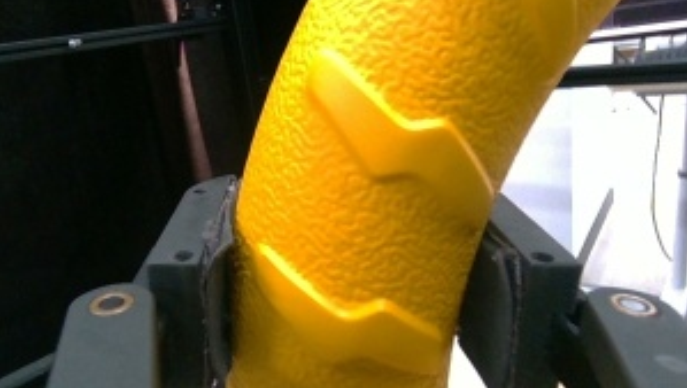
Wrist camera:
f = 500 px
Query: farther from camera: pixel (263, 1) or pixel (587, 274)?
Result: pixel (587, 274)
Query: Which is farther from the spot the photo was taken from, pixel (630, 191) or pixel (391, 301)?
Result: pixel (630, 191)
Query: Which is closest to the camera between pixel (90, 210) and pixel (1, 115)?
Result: pixel (1, 115)
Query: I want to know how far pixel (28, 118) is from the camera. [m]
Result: 1.12 metres
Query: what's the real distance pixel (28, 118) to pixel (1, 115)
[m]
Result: 0.06 metres
